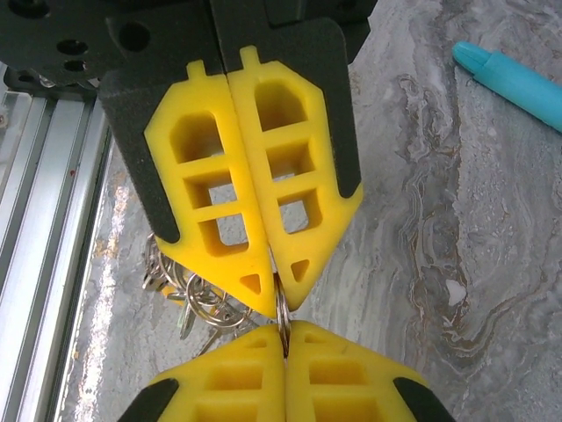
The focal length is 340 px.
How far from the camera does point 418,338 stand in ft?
0.88

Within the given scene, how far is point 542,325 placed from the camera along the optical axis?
28.8 cm

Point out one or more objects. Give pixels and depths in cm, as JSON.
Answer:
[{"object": "keys", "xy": [189, 294], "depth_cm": 23.9}]

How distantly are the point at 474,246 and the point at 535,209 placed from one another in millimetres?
83

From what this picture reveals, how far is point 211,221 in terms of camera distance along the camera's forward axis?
8.7 cm

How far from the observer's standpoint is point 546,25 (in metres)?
0.43

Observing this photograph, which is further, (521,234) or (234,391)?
(521,234)

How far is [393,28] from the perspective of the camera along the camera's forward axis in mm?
383

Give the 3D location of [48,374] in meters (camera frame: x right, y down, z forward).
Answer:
(-0.153, 0.107, 0.223)

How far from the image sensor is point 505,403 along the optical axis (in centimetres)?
26.1

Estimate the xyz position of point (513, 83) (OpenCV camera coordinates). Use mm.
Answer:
(236, -130, 347)

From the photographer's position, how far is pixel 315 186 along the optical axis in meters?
0.08

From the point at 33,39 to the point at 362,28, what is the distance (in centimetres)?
9.3

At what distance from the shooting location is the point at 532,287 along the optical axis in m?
0.30

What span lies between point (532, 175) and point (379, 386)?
37.3 centimetres

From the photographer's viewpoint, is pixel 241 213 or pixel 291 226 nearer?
pixel 241 213

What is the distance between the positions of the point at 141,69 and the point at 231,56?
18 millimetres

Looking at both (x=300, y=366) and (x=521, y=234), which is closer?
(x=300, y=366)
